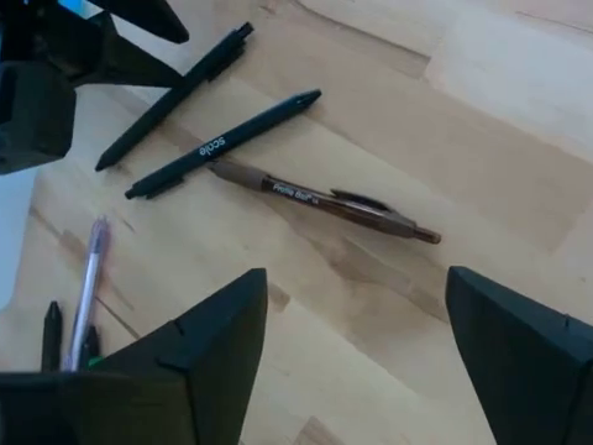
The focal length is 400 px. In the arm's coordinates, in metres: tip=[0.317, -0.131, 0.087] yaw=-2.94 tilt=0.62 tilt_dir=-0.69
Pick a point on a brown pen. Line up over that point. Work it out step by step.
Brown pen: at (330, 202)
Spot straight below the gripper: (429, 279)
Gap right in the picture ~ -0.049 m
Gap up in the picture ~ 0.040 m
Picture right, in the arm's axes = (cos(yaw), sin(yaw)) = (cos(-2.94), sin(-2.94)) = (-0.980, -0.200)
Picture up, in the arm's axes = (-sin(yaw), cos(yaw)) = (0.200, -0.980)
Move = gap right * picture right + gap up * picture up = -0.049 * (-0.980, -0.200) + 0.040 * (0.200, -0.980) = (0.056, -0.029) m
Target = tip + move = (0.317, -0.131) + (0.056, -0.029) = (0.373, -0.160) m
Distance to move = sqrt(0.056**2 + (-0.029)**2) = 0.063 m
Lined up to begin with (within 0.02 m)? 0.063 >= 0.02, so no
